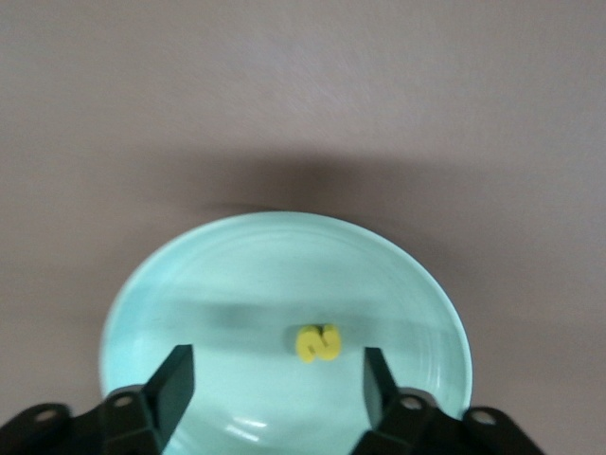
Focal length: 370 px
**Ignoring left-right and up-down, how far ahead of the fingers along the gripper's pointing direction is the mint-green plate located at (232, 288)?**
4.4 cm

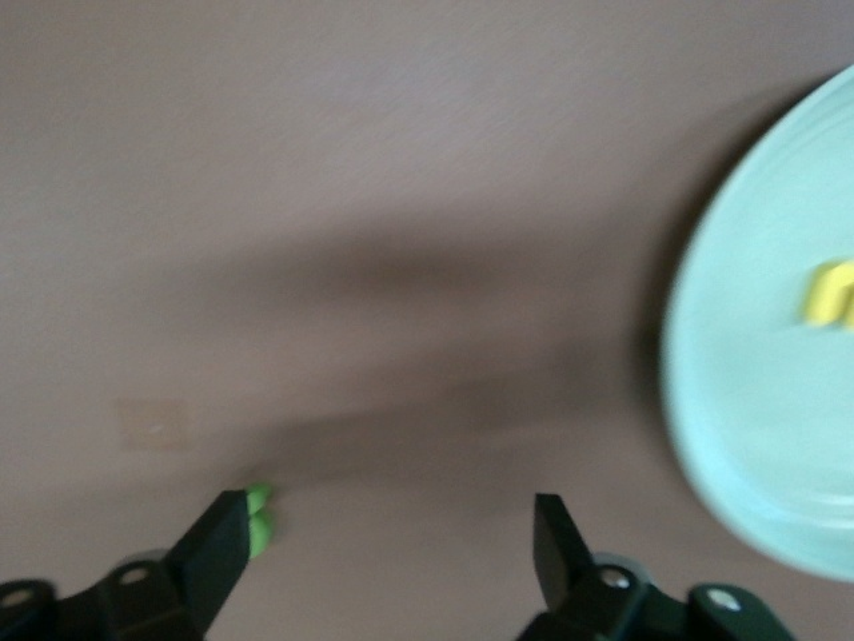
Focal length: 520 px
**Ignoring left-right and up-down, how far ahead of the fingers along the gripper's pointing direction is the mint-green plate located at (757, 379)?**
3.7 cm

